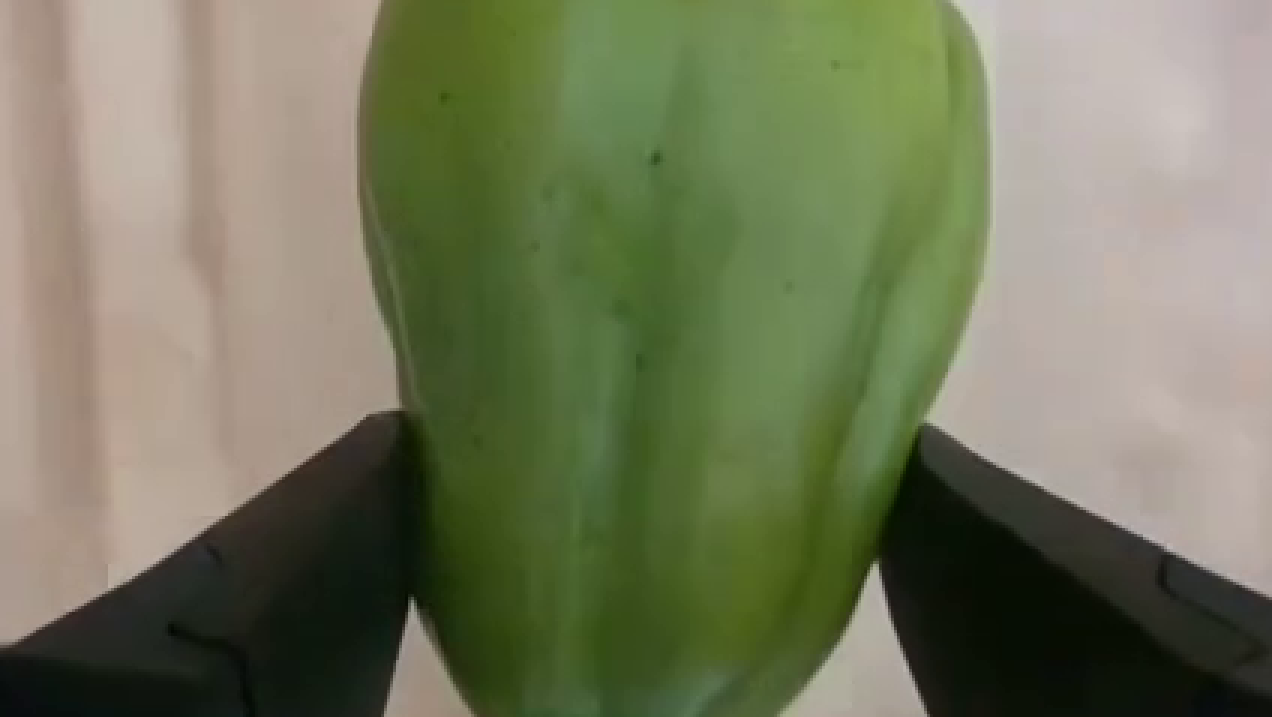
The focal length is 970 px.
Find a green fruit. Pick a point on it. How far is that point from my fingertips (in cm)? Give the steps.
Where the fingertips would meet: at (664, 457), depth ≈ 10.9 cm
Green fruit: at (673, 157), depth ≈ 8.4 cm
Forward = object depth - fingertip depth = 8.4 - 10.9 = -2.5 cm
Right of the fingertips ≈ -0.2 cm
Down from the fingertips ≈ -3.0 cm
Straight-line distance = √(forward² + right² + down²) = √((-2.5)² + (-0.2)² + (-3.0)²) = 3.9 cm
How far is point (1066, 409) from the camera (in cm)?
28.9
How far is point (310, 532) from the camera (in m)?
0.075
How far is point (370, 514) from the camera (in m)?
0.082
